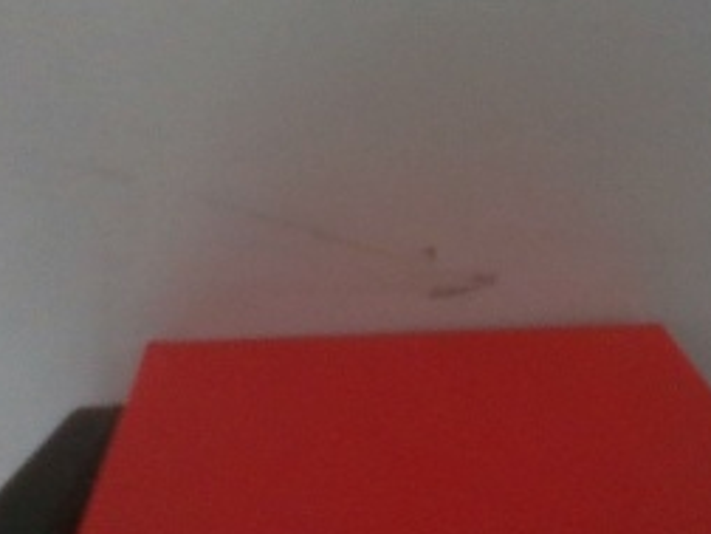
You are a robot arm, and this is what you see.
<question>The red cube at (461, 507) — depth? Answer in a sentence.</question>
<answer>Measured from the camera, the red cube at (461, 507) is 9.6 centimeters away.</answer>
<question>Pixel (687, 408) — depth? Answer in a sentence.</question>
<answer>Measured from the camera, pixel (687, 408) is 11.1 centimeters away.</answer>
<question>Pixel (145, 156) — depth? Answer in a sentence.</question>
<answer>Measured from the camera, pixel (145, 156) is 11.5 centimeters away.</answer>
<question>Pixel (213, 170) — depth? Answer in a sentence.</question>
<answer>Measured from the camera, pixel (213, 170) is 11.5 centimeters away.</answer>
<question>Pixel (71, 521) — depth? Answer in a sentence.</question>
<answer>Measured from the camera, pixel (71, 521) is 9.9 centimeters away.</answer>
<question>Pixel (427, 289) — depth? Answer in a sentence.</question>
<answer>Measured from the camera, pixel (427, 289) is 12.1 centimeters away.</answer>
